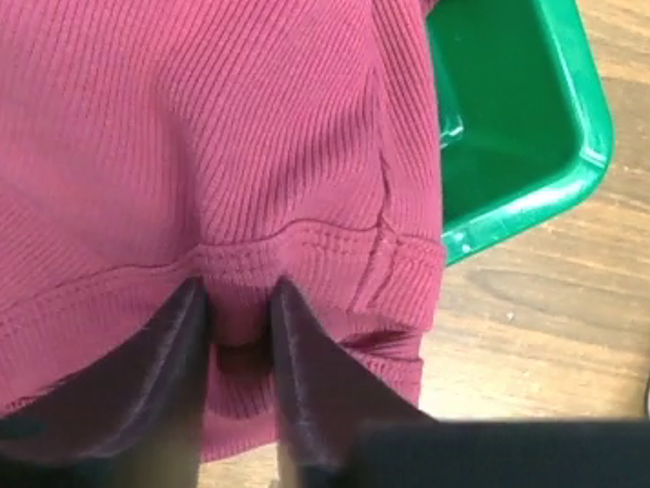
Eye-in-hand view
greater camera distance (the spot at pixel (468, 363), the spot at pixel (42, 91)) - The spot at pixel (468, 363)
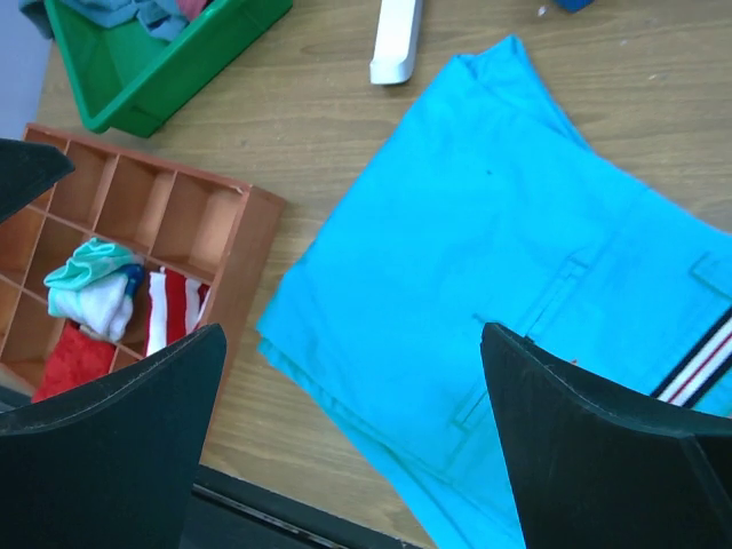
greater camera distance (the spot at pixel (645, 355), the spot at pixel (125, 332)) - The spot at pixel (125, 332)
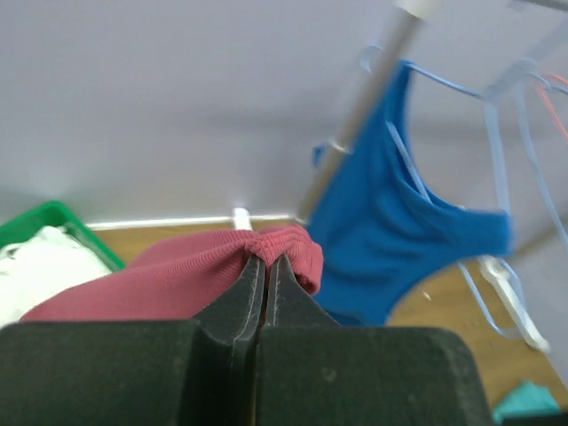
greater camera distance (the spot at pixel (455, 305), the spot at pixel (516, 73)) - The spot at pixel (455, 305)
